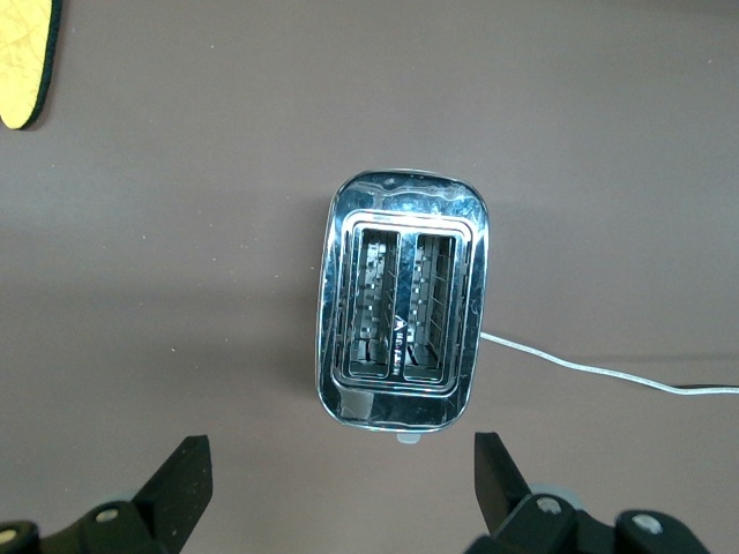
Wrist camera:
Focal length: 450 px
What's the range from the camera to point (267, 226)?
59.0 cm
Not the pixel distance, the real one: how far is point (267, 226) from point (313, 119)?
15.2 cm
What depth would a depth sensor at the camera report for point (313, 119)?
58.0 cm
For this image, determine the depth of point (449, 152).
58.5 cm
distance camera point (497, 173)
58.8 cm
